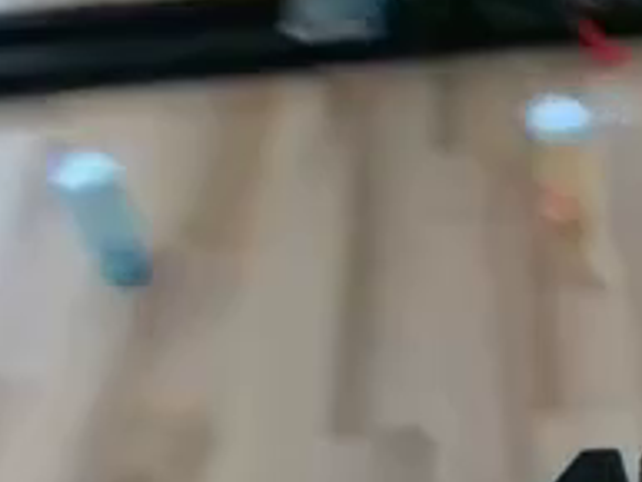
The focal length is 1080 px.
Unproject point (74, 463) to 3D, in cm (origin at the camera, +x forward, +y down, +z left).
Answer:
(46.5, 9.2, 9.8)

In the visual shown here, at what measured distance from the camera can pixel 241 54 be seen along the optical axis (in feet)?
2.179

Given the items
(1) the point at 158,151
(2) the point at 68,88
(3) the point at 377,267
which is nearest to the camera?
(3) the point at 377,267

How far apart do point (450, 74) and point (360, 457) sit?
10.79 inches

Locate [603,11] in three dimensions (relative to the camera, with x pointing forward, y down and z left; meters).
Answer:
(0.619, -0.135, -0.165)

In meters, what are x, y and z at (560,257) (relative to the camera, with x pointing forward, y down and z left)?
(0.499, 0.008, -0.113)

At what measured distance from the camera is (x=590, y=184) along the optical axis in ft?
1.753

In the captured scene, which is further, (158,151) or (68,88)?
(68,88)

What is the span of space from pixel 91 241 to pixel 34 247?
62mm

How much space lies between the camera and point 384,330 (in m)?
0.487

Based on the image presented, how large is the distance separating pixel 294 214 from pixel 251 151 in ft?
0.208

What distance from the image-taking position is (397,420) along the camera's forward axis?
446mm

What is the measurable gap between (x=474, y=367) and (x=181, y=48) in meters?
0.309

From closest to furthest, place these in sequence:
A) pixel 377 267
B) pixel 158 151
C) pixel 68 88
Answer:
pixel 377 267
pixel 158 151
pixel 68 88

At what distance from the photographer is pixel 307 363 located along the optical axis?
480 millimetres

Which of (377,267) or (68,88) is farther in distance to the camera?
(68,88)

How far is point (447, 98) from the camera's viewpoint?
0.613m

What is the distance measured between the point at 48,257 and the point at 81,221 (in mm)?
58

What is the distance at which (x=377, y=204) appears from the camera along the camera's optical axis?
0.555 metres

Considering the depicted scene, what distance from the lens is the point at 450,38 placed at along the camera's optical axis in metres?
0.644

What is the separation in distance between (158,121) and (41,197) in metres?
0.080

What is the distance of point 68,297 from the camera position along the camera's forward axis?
54.7cm
